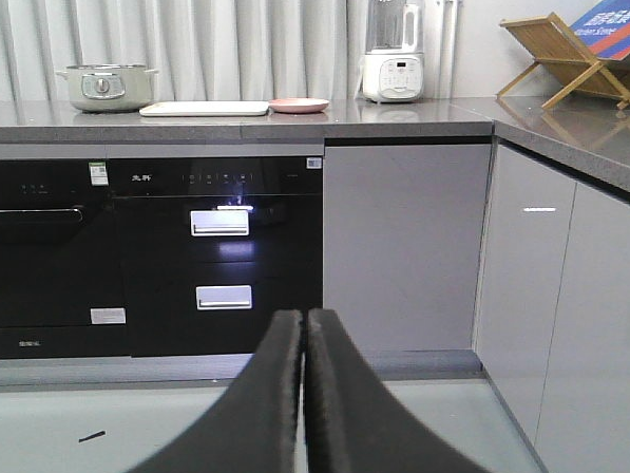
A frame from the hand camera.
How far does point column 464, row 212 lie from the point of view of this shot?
approx. 1510 mm

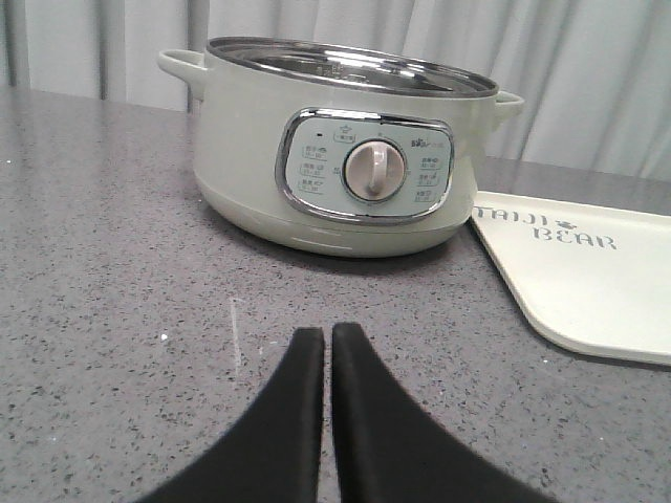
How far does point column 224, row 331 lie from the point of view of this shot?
approx. 301 mm

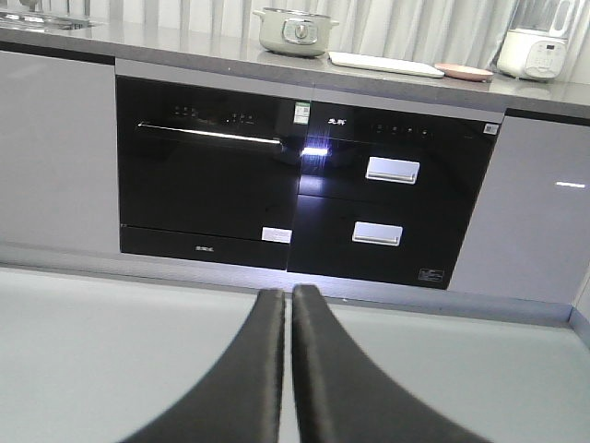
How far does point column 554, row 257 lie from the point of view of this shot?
approx. 1597 mm

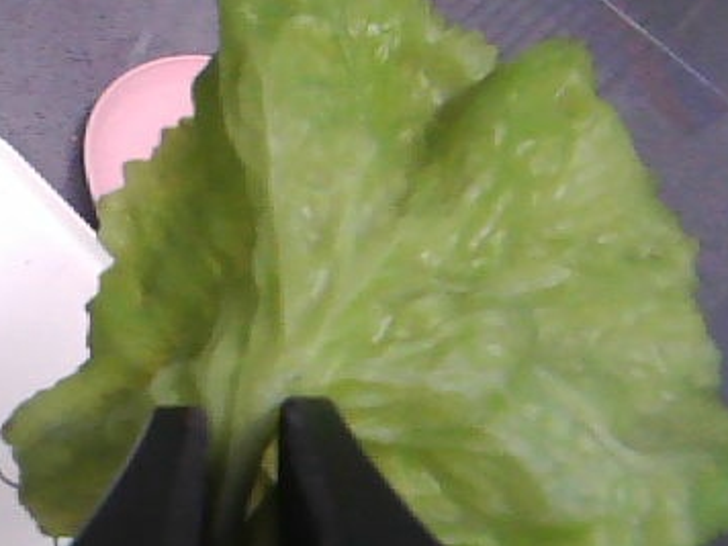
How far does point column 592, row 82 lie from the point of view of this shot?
approx. 160 mm

